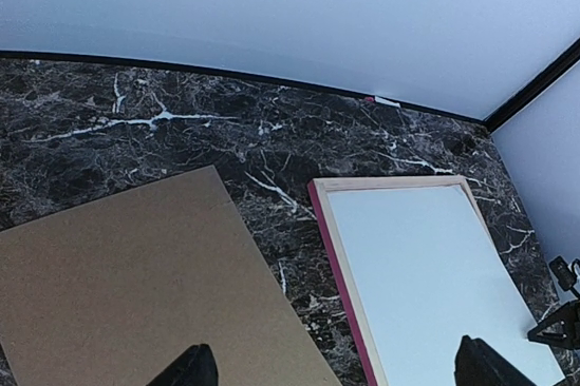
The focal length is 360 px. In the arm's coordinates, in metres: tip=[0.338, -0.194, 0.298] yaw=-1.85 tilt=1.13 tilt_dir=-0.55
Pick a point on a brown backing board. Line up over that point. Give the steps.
Brown backing board: at (130, 276)
Going straight down, the gripper lands at: (190, 383)
Gap right in the picture ≈ -0.076 m
Gap up in the picture ≈ 0.095 m
Picture right, in the arm's axes = (cos(yaw), sin(yaw)) = (cos(-1.85), sin(-1.85)) = (-0.276, -0.961)
Picture up, in the arm's axes = (-sin(yaw), cos(yaw)) = (0.961, -0.276)
Move = gap right × picture right + gap up × picture up = -0.076 × (-0.276, -0.961) + 0.095 × (0.961, -0.276) = (0.112, 0.047) m
Target = tip + move = (0.338, -0.194) + (0.112, 0.047) = (0.450, -0.147) m
Distance to move = √(0.112² + 0.047²) = 0.121 m
Lined up before the move (within 0.02 m)? 0.121 ≥ 0.02, so no
